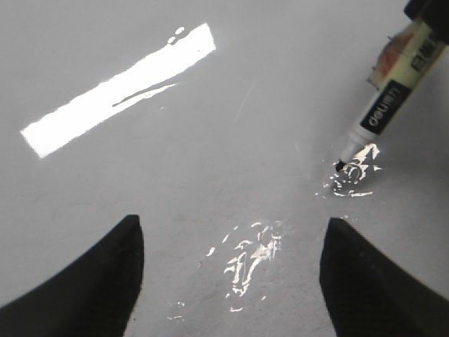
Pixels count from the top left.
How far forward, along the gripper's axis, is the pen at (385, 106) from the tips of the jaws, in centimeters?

9.0 cm

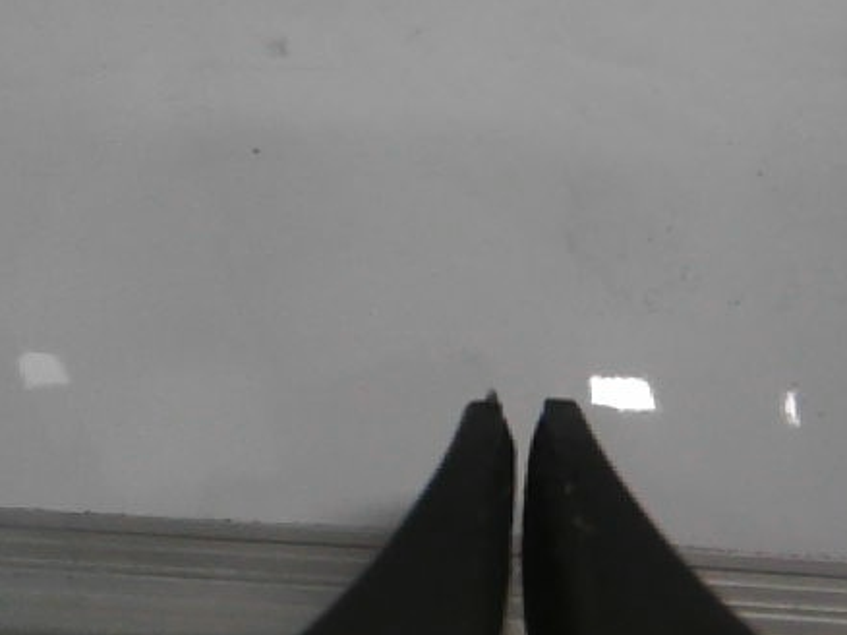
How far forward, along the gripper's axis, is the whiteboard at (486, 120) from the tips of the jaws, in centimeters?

6.3 cm

